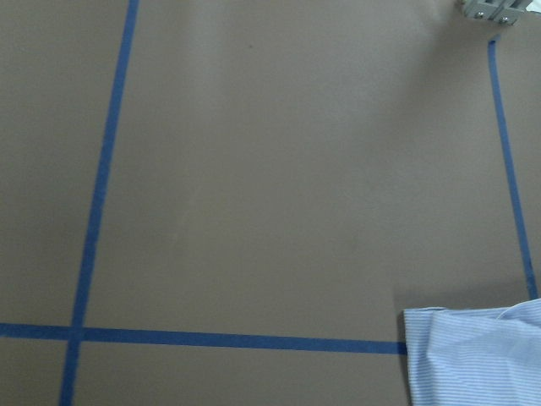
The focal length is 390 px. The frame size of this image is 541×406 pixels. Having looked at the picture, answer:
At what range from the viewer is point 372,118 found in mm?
395

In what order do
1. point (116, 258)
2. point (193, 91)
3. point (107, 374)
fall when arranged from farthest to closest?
point (193, 91) > point (116, 258) > point (107, 374)

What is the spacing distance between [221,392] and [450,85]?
378mm

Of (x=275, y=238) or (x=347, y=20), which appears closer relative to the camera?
(x=275, y=238)

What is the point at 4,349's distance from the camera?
282mm

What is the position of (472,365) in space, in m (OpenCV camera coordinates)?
(0.168, 0.134, 0.327)

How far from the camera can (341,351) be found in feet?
1.052

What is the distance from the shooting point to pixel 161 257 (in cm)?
31.9

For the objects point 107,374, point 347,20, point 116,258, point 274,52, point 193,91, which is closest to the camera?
point 107,374

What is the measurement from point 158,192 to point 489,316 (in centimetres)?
30.6

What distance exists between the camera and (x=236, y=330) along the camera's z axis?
31.2 cm

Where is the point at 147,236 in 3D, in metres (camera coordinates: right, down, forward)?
(-0.101, 0.025, 0.322)

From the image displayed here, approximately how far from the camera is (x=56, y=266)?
30.4 cm

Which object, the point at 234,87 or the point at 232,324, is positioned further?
the point at 234,87

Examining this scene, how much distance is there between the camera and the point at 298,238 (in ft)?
1.126

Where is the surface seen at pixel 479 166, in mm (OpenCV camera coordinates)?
(212, -40, 399)

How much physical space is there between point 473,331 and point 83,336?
0.315 m

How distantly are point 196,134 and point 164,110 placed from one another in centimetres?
3.8

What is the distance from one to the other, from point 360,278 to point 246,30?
271mm

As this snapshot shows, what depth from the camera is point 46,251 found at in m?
0.306

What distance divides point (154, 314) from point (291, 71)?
0.262 m

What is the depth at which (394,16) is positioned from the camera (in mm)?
442
